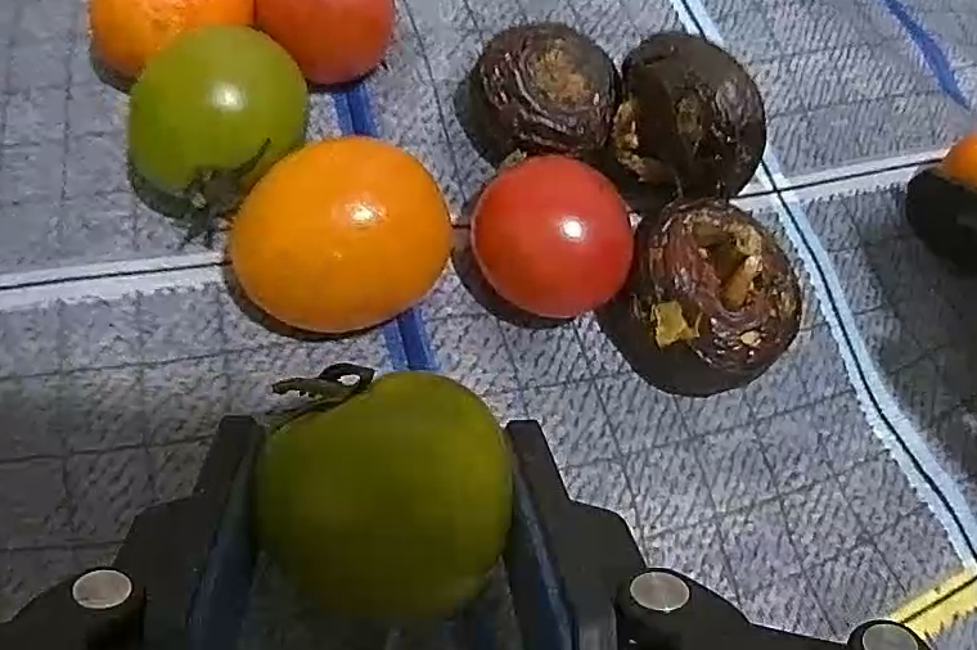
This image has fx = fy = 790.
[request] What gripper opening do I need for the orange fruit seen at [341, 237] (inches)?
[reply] 1.5 inches
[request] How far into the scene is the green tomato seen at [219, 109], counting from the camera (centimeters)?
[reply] 14.1 centimeters
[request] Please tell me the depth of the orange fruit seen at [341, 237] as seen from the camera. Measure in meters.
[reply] 0.131 meters
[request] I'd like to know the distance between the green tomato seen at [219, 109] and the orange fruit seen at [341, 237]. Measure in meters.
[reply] 0.034 meters
